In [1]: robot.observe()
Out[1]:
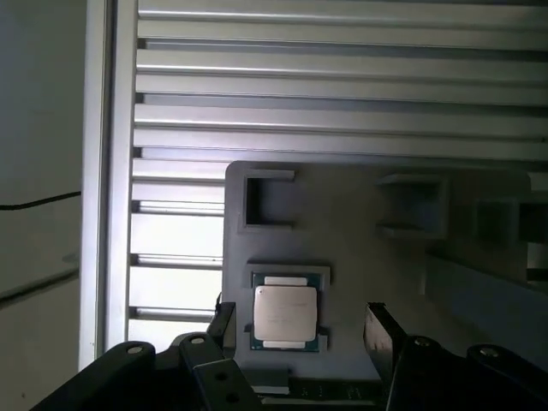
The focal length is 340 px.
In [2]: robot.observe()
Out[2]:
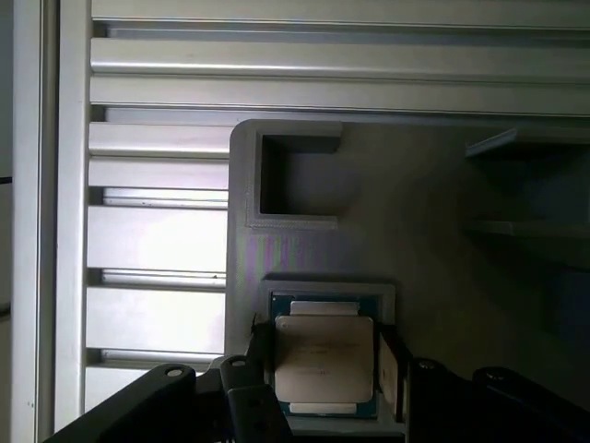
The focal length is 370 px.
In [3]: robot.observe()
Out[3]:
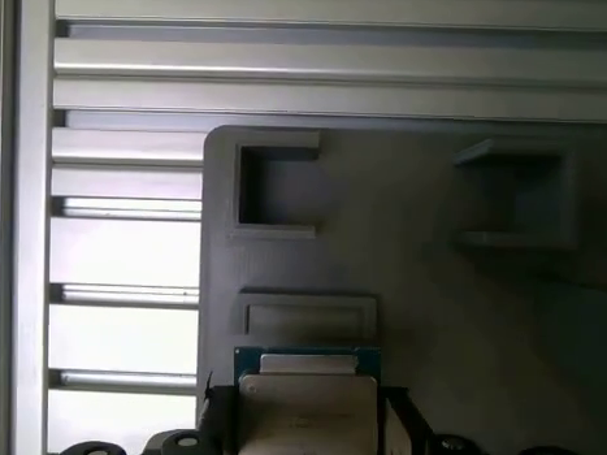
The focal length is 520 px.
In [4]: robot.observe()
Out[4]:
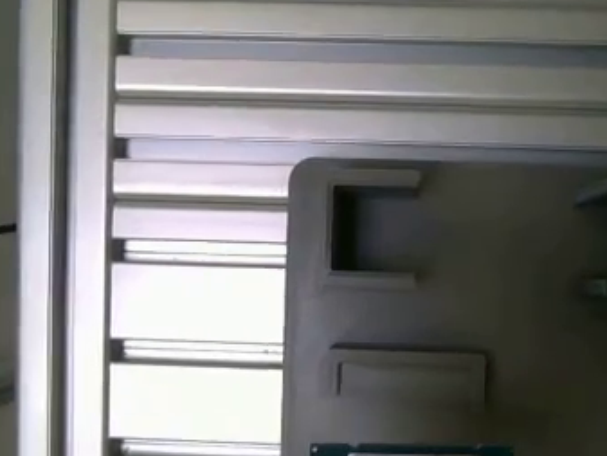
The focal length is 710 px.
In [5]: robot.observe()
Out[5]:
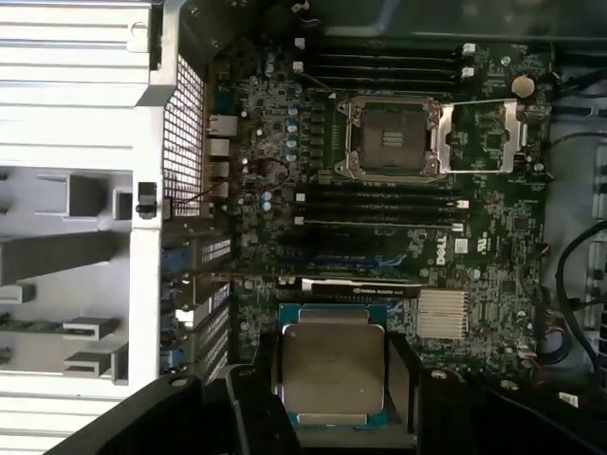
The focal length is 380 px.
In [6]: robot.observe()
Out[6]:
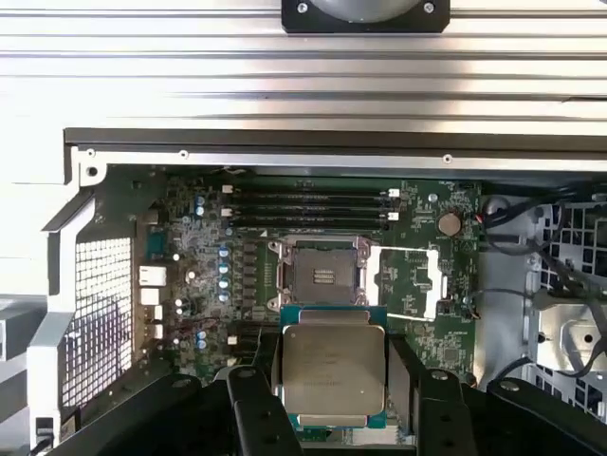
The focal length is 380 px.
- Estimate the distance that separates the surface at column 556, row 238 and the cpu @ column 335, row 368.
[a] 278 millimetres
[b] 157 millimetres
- a
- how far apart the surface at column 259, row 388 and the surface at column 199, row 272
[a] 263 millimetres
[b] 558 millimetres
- a
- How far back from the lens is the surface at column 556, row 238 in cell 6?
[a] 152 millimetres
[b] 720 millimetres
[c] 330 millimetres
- c
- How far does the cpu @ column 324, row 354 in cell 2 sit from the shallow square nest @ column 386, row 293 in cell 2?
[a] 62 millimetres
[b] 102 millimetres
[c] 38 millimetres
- c
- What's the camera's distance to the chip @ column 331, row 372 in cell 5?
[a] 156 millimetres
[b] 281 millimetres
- a
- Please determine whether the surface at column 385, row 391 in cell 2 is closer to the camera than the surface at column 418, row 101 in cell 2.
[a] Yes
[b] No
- a
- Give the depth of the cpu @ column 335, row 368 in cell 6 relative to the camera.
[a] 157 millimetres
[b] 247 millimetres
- a
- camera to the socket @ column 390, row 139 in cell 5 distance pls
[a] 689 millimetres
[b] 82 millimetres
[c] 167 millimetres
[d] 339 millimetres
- d
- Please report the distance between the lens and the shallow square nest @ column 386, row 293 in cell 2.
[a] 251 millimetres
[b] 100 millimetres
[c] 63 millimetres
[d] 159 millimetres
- d
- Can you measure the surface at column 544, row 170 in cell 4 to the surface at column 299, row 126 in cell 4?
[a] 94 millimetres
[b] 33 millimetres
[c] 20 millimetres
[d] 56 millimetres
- a
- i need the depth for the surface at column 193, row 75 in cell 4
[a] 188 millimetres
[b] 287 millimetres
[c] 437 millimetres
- b
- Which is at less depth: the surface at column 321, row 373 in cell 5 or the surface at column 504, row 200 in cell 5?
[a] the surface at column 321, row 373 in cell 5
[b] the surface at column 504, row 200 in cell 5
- a
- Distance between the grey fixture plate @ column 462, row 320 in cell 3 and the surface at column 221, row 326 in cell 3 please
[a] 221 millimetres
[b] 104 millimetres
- b
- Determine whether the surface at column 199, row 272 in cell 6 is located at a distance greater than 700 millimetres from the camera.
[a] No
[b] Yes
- a
